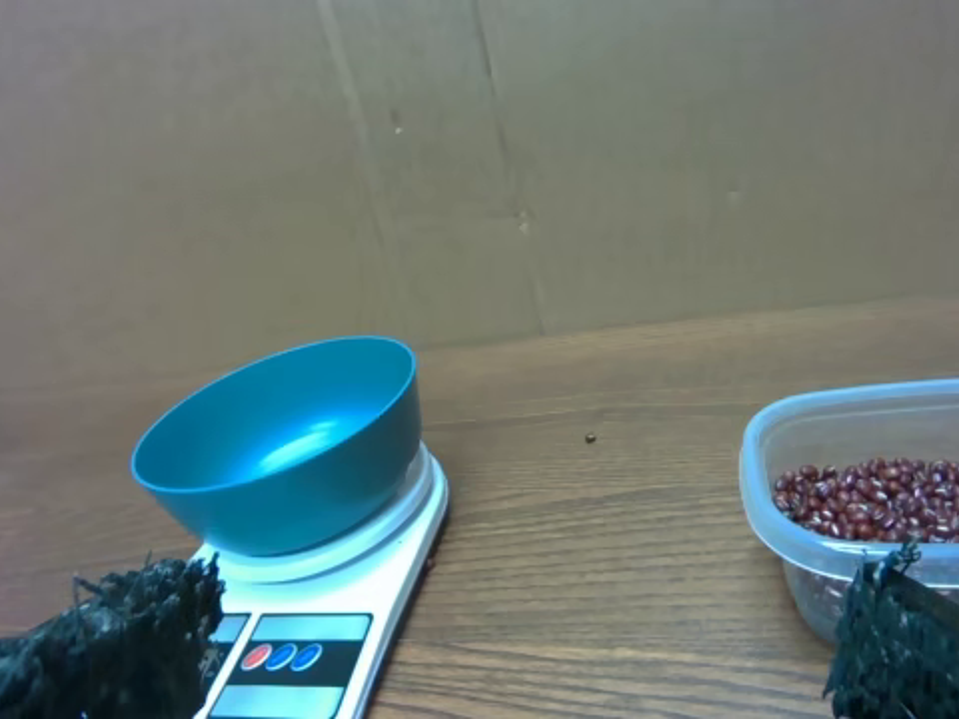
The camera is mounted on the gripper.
In the image, should the white scale at <314, 602> move up or down to reach the blue bowl at <314, 462>? Format: JSON

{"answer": "up"}

Considering the gripper fingers open to 0.2 m, is the blue bowl at <314, 462> narrow enough to fit between them? Format: JSON

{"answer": true}

To be centred horizontally in the shot, must the white scale at <314, 602> move to the right or to the left? Format: JSON

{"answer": "right"}

